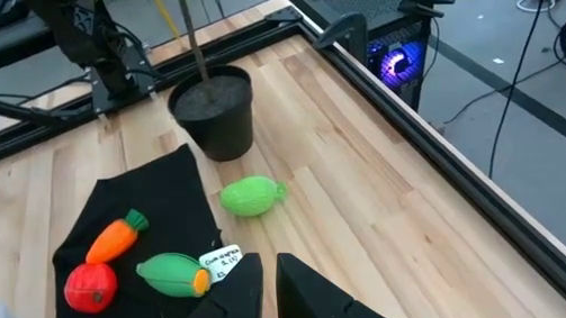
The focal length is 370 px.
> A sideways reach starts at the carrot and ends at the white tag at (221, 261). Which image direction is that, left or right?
Right.
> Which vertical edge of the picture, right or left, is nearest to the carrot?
Left.
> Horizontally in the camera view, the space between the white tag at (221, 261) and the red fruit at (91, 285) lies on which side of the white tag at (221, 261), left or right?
Left.
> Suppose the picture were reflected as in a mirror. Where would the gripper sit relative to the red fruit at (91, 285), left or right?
Left.
